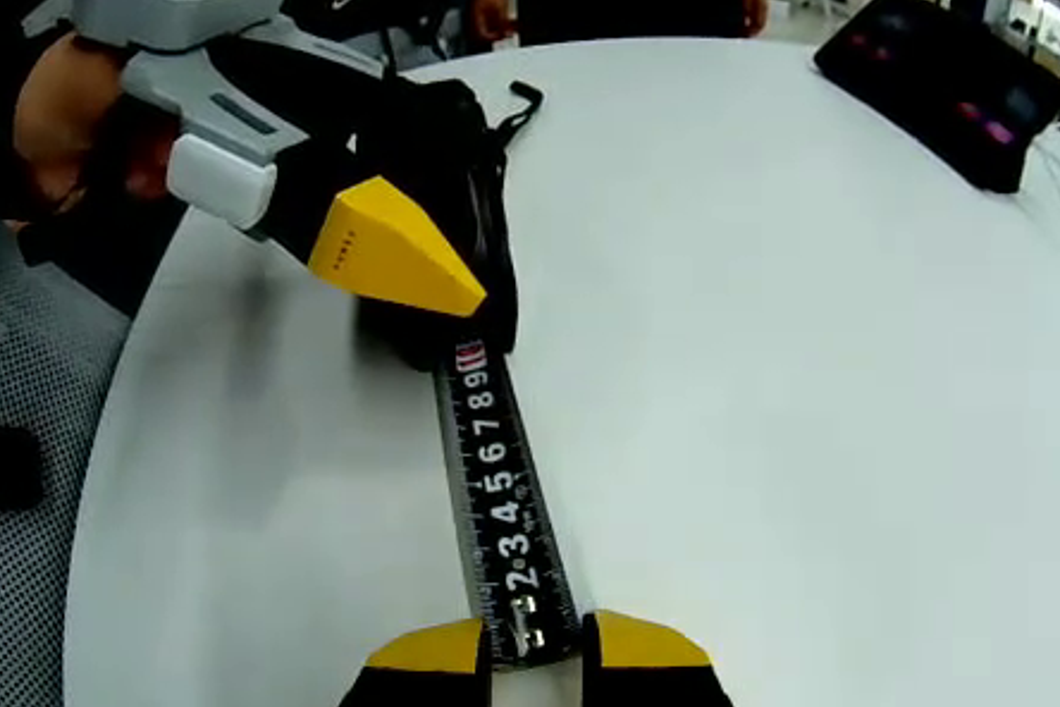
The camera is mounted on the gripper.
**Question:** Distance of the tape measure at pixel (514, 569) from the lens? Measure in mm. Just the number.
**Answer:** 112

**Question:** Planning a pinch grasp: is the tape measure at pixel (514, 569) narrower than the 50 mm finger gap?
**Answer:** yes

